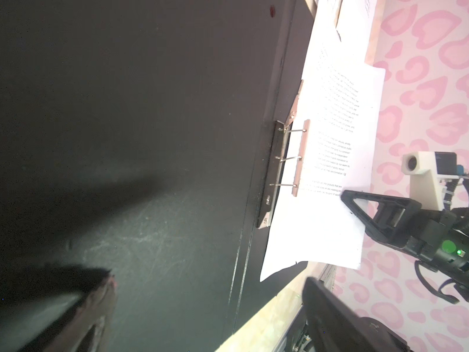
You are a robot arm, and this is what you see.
Horizontally speaking, is the sheet near (316, 231) right of the tool tip? Answer yes or no. yes
What's the forward offset of the sheet near (316, 231) from the fingertips along the tool axis in inches? 6.3 in
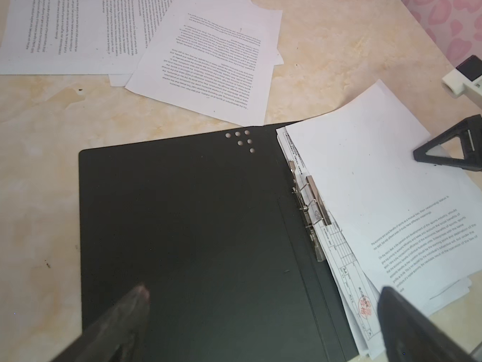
Horizontally speaking, is the metal spine clip near (304, 207) right of the tool tip? Answer yes or no. yes
What's the forward offset of the sheet near (424, 228) from the fingertips along the tool axis in inches? 9.1 in
